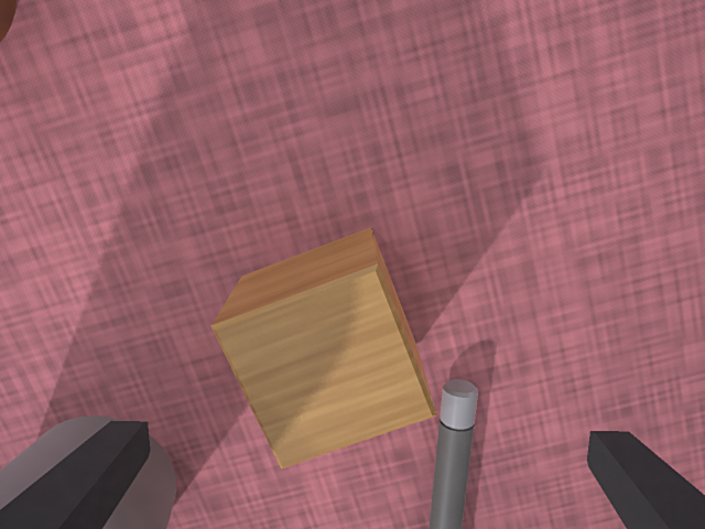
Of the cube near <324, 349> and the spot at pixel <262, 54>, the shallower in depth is the cube near <324, 349>.
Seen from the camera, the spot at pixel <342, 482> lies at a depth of 186 mm.
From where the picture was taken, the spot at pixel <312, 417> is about 133 mm away.
